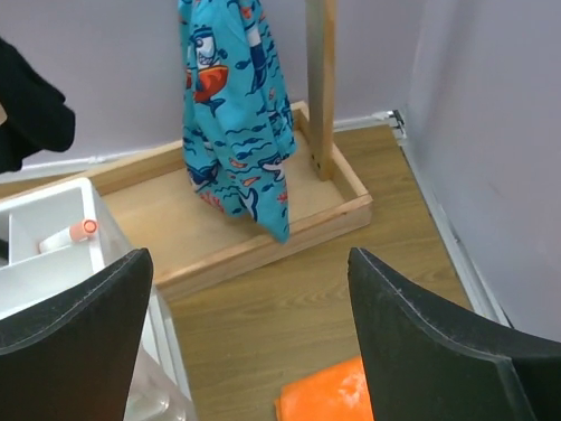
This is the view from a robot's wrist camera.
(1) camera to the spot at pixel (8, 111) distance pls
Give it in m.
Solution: 0.347 m
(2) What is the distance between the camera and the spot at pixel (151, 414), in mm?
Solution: 373 mm
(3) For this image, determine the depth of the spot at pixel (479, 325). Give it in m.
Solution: 0.084 m
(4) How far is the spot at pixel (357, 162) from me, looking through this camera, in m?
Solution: 0.715 m
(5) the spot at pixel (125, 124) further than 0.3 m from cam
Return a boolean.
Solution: true
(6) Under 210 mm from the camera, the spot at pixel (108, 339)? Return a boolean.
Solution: true
